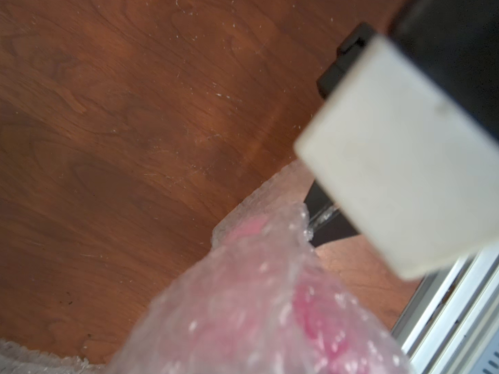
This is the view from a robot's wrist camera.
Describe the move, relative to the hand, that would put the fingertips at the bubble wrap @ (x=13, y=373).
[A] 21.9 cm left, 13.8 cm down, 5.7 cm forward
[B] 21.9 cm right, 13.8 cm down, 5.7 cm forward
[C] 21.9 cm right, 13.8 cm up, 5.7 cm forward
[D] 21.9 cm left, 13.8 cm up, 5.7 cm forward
A
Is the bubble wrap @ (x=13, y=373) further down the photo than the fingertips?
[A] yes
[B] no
A
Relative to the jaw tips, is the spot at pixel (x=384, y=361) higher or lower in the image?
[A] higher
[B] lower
B
